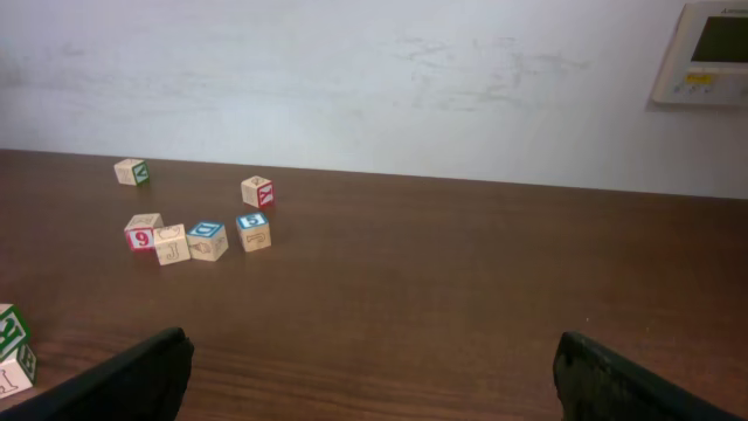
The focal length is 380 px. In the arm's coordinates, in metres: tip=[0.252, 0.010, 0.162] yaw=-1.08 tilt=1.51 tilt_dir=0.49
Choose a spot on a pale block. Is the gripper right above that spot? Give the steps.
Pale block: at (170, 235)
Where the gripper would land: below the picture
Error right in the picture ≈ -0.212 m
Error up in the picture ≈ 0.271 m
Picture right, in the arm's axes = (cos(yaw), sin(yaw)) = (cos(-1.08), sin(-1.08)) = (0.471, -0.882)
Picture up, in the arm's axes = (-sin(yaw), cos(yaw)) = (0.882, 0.471)
Move = error right · picture right + error up · picture up = -0.212 · (0.471, -0.882) + 0.271 · (0.882, 0.471) = (0.139, 0.315) m
Goal = tip + move = (0.252, 0.010) + (0.139, 0.315) = (0.391, 0.325) m
Length of the move = √(0.139² + 0.315²) = 0.344 m
Lined up (within 0.02 m)? 0.344 ≥ 0.02, so no
